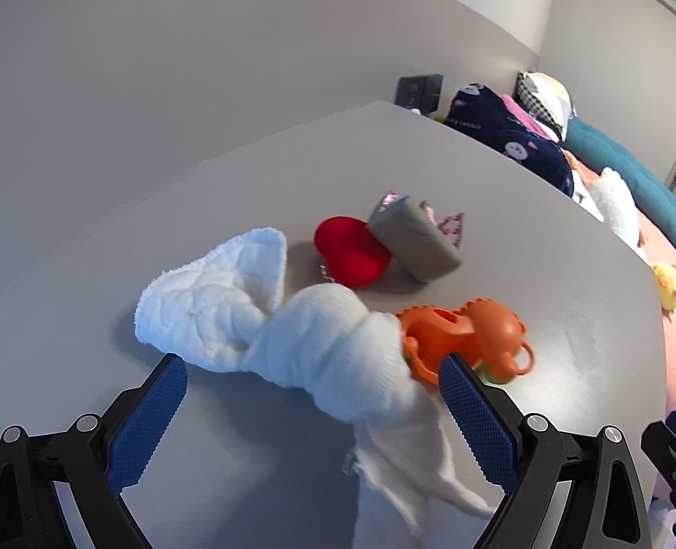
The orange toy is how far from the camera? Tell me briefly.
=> Roughly 147 mm.
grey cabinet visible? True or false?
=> False.
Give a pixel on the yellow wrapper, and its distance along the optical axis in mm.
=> I don't see a yellow wrapper.
